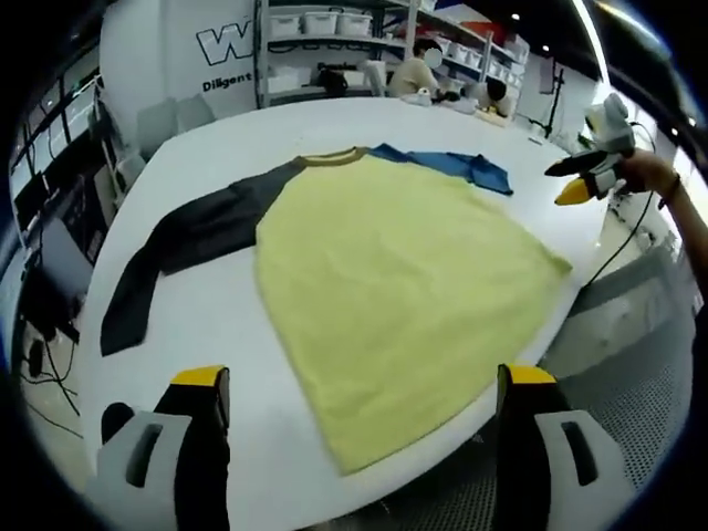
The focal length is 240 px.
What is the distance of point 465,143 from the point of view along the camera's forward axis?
568 millimetres

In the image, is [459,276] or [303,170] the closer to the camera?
[459,276]

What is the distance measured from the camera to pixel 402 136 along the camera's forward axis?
52.9 centimetres

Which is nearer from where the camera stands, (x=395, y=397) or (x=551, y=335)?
(x=395, y=397)

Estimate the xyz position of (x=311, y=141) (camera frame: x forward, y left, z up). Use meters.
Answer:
(0.477, 0.109, 0.285)

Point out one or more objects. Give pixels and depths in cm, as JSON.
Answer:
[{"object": "white table", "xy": [222, 125], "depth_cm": 65.6}, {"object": "collar", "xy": [332, 158], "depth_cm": 39.4}]

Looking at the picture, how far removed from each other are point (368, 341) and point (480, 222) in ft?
0.773

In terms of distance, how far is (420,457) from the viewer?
122mm

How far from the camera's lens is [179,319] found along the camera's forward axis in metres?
0.179

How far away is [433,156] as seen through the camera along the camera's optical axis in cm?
44.8

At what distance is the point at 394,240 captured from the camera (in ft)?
0.855

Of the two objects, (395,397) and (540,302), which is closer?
(395,397)

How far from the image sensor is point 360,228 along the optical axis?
0.272 meters

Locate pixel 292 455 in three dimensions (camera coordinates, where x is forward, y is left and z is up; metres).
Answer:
(0.119, 0.046, -0.133)

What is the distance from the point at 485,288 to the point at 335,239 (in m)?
0.171

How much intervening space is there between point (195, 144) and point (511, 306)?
2.847ft

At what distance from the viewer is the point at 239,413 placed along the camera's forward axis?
13.5 cm

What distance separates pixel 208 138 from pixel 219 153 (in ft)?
0.700
